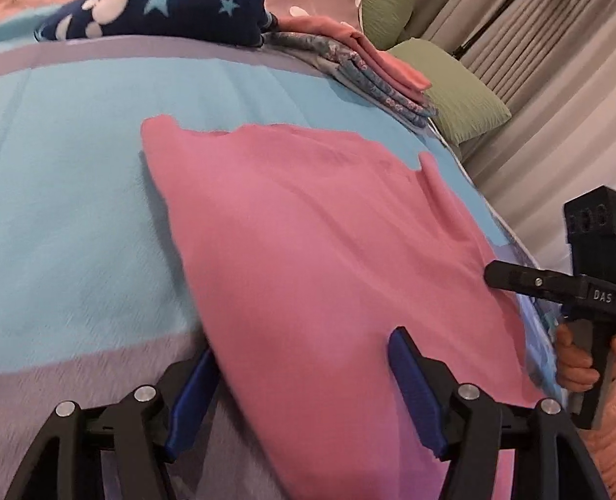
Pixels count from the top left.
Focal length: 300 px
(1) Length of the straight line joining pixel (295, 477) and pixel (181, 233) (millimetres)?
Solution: About 99 mm
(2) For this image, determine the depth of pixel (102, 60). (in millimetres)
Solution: About 175 mm
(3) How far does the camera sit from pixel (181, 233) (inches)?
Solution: About 4.3 in
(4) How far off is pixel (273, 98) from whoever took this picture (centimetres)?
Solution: About 23.8 cm
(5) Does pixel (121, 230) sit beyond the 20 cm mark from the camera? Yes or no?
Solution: No
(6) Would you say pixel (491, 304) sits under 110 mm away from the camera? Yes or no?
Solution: No
